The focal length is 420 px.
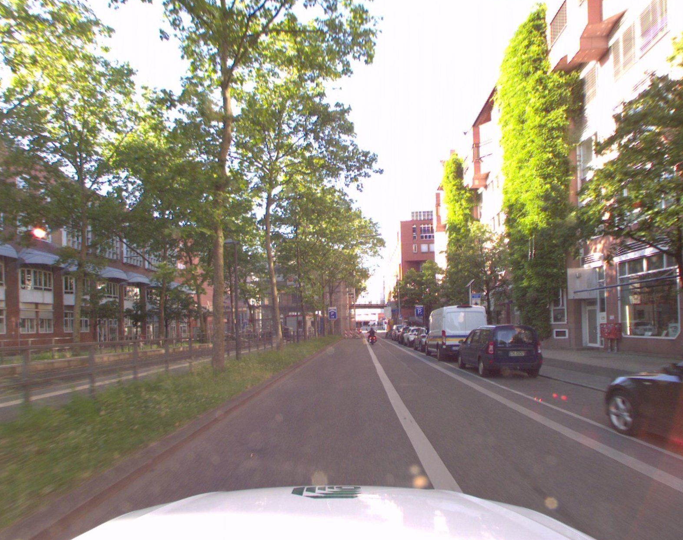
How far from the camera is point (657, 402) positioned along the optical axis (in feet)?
17.5

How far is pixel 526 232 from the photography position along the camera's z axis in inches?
1035

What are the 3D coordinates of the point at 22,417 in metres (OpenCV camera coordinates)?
(-4.09, 1.85, 5.00)

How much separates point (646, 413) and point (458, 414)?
2.66 meters

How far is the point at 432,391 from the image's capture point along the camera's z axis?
31.9ft

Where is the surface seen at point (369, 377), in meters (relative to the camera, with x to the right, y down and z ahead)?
(0.85, 3.28, 12.76)

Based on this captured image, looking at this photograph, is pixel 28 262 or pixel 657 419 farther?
pixel 28 262

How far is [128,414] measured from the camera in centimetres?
585

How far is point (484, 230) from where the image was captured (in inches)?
1375

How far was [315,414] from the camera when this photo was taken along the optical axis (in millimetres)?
7049

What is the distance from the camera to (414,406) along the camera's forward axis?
785 cm

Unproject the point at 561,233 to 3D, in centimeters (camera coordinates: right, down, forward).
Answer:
(706, -111, 1427)

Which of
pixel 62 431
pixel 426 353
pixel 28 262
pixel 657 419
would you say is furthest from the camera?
pixel 28 262

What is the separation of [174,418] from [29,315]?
3987 cm

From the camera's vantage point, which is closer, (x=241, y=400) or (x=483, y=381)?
(x=241, y=400)

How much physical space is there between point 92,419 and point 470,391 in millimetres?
7721

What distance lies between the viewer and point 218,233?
12442 mm

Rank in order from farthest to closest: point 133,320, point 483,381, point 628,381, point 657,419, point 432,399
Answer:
point 133,320, point 483,381, point 432,399, point 628,381, point 657,419

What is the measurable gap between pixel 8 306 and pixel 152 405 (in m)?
37.3

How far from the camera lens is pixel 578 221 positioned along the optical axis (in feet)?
47.8

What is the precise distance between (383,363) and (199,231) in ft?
31.3

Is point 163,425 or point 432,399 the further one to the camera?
point 432,399

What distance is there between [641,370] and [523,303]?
76.6ft
